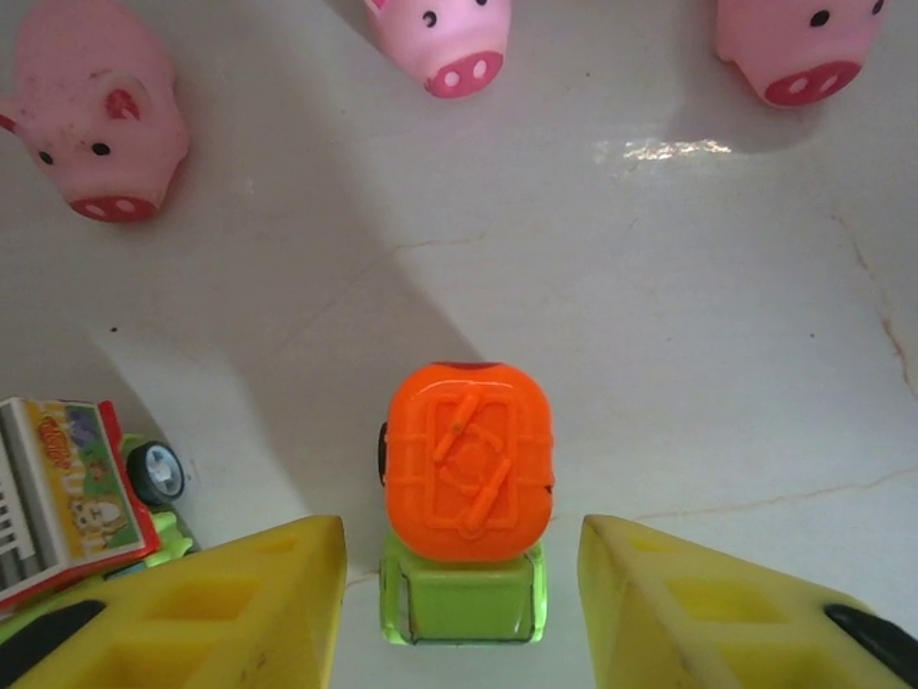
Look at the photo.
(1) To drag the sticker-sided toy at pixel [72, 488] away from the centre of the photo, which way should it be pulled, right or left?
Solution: left
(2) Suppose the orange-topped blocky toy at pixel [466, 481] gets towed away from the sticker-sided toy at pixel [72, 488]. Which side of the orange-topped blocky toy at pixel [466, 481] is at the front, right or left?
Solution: right
